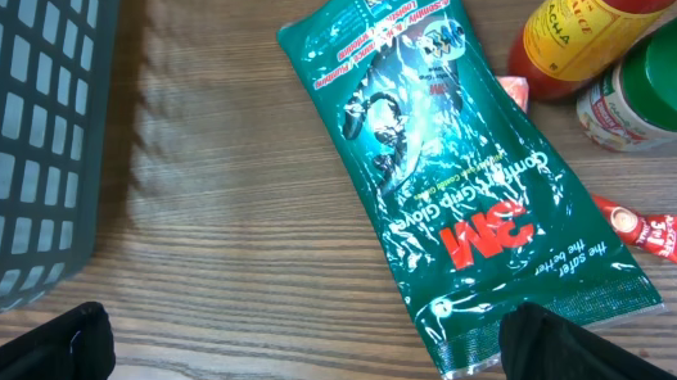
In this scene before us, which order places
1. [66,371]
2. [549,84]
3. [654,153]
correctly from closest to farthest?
[66,371] → [549,84] → [654,153]

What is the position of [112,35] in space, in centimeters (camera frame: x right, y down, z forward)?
(-20.0, -13.7, 35.1)

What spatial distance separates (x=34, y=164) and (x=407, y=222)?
0.25 meters

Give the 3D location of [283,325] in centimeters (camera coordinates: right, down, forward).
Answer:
(-4.3, 10.5, 32.6)

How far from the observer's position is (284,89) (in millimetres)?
349

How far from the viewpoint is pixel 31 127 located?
0.25m

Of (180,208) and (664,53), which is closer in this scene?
(664,53)

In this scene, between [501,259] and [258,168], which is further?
[258,168]

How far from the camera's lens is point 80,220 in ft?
1.03

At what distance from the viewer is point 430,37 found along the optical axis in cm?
29.6

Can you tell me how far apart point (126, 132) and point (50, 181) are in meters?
0.10

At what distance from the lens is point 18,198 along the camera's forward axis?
0.793 ft

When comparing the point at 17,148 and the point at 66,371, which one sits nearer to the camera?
the point at 66,371

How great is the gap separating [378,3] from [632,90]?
0.17 metres

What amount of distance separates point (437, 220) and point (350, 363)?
0.13 m

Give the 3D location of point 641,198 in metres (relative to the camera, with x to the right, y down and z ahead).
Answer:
(0.222, 0.006, 0.318)

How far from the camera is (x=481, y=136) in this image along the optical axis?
0.932 feet

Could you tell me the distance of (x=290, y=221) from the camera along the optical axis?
335 millimetres

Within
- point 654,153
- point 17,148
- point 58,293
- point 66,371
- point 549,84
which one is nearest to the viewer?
point 66,371

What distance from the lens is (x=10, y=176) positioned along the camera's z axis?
23.5 centimetres

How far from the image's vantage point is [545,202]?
0.885ft

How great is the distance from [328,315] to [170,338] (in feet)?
0.42

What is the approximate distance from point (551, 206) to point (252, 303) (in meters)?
0.23
